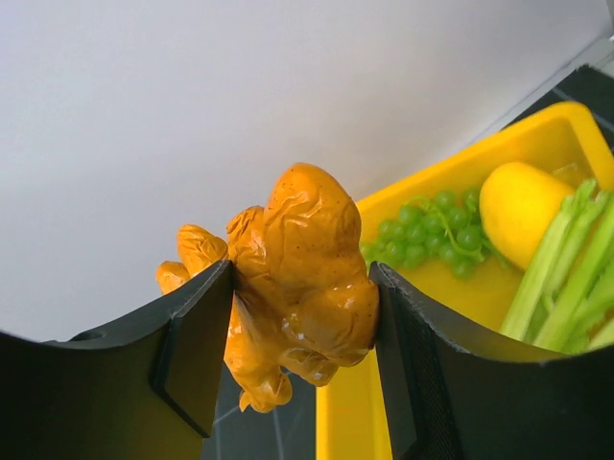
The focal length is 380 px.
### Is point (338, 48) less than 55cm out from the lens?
yep

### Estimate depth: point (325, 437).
around 28.9cm

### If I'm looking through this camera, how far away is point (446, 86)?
around 33.3cm

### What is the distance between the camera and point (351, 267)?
around 12.1cm

